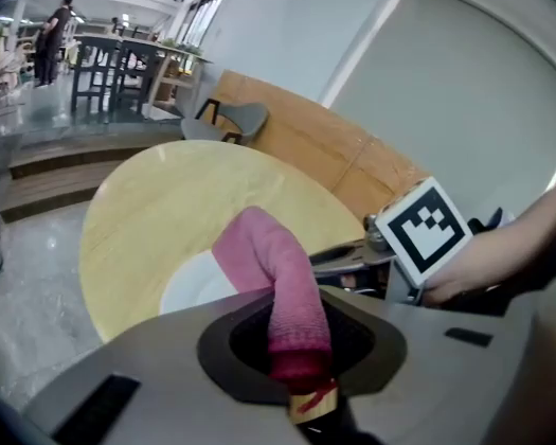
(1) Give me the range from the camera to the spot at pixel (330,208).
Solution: about 44.6 centimetres
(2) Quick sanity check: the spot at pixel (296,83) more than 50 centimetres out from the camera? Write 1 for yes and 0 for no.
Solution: 1
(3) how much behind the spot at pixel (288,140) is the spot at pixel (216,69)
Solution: about 32.2 centimetres
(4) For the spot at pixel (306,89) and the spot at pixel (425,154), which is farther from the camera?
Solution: the spot at pixel (306,89)
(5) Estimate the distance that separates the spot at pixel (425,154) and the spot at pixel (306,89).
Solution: about 92.5 centimetres
